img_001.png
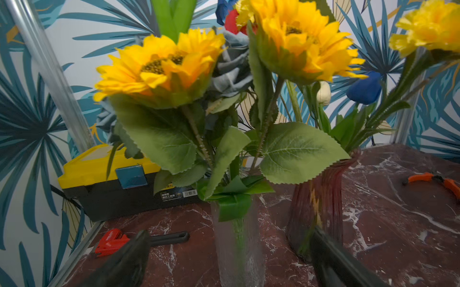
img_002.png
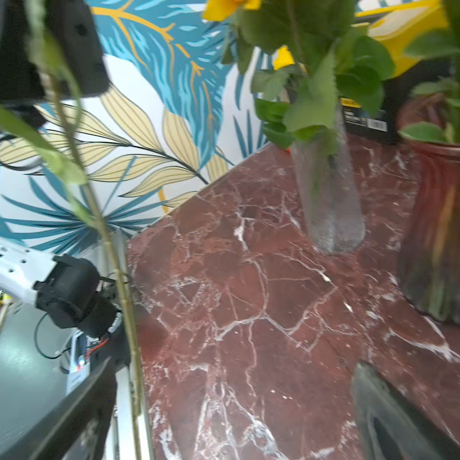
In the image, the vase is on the right.
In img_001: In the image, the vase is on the right.
